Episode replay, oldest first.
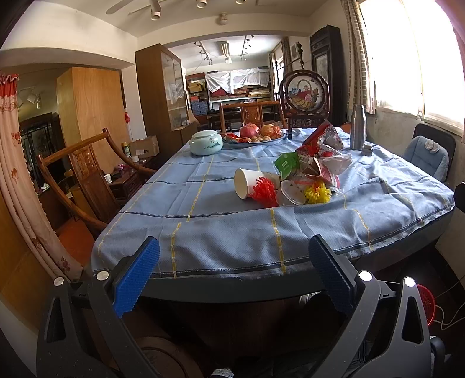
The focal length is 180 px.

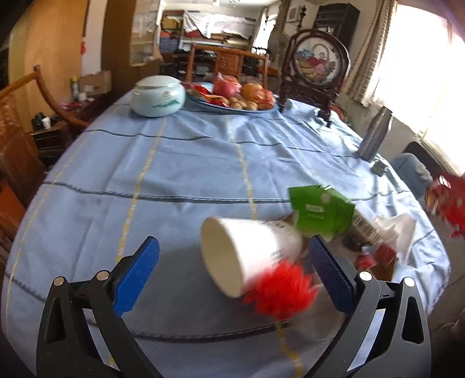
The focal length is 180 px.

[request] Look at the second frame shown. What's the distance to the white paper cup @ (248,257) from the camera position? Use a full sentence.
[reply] The camera sees the white paper cup @ (248,257) at a depth of 13.0 cm.
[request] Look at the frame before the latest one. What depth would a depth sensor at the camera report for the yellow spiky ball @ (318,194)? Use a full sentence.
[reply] The photo places the yellow spiky ball @ (318,194) at a depth of 30.5 cm.
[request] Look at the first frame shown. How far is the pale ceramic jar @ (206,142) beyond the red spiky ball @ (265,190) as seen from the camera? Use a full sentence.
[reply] The depth gap between the red spiky ball @ (265,190) and the farther pale ceramic jar @ (206,142) is 36.5 cm.
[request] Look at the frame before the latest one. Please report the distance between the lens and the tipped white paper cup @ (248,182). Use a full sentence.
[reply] The camera is separated from the tipped white paper cup @ (248,182) by 35.2 cm.
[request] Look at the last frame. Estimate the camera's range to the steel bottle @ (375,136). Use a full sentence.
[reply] The camera sees the steel bottle @ (375,136) at a depth of 42.3 cm.
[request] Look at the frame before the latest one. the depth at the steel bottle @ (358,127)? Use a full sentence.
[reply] The steel bottle @ (358,127) sits 58.3 cm from the camera.
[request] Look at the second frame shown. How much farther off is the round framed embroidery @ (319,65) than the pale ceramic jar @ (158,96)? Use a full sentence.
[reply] How much farther the round framed embroidery @ (319,65) is than the pale ceramic jar @ (158,96) from the camera: 15.1 cm.
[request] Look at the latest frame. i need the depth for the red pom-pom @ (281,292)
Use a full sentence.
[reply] The red pom-pom @ (281,292) sits 12.4 cm from the camera.
